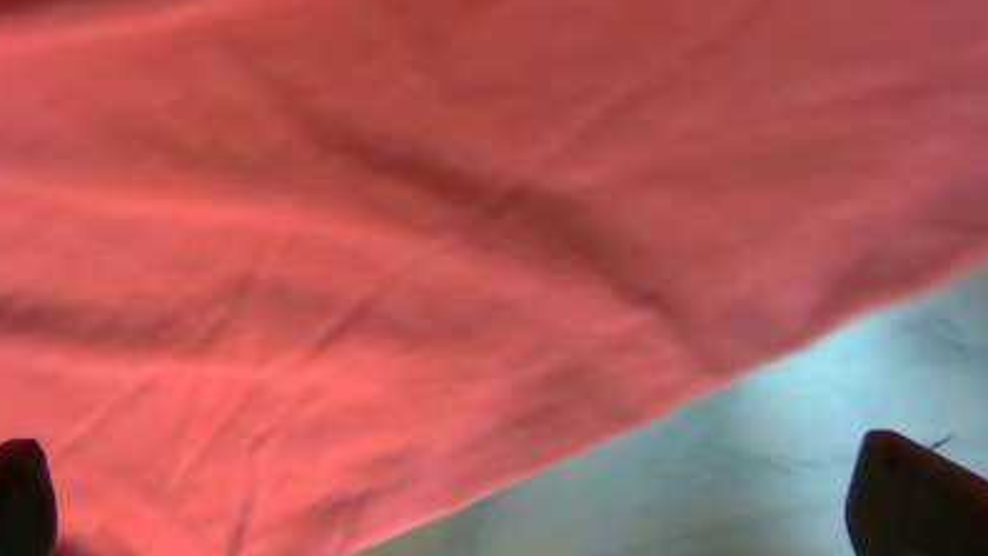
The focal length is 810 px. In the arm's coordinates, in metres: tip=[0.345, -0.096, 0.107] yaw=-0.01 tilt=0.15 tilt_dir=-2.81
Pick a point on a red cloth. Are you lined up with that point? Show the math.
Red cloth: at (293, 123)
Going straight down, the gripper lands at: (515, 127)
Error right in the picture ≈ -0.057 m
Error up in the picture ≈ -0.003 m
Picture right, in the arm's axes = (cos(yaw), sin(yaw)) = (cos(-0.01), sin(-0.01)) = (1.000, -0.010)
Picture up, in the arm's axes = (-sin(yaw), cos(yaw)) = (0.010, 1.000)
Move = error right × picture right + error up × picture up = -0.057 × (1.000, -0.010) + (-0.003) × (0.010, 1.000) = (-0.057, -0.002) m
Goal = tip + move = (0.345, -0.096) + (-0.057, -0.002) = (0.288, -0.098) m
Distance to move = √((-0.057)² + (-0.002)²) = 0.057 m
Lined up (within 0.02 m)? 0.057 ≥ 0.02, so no
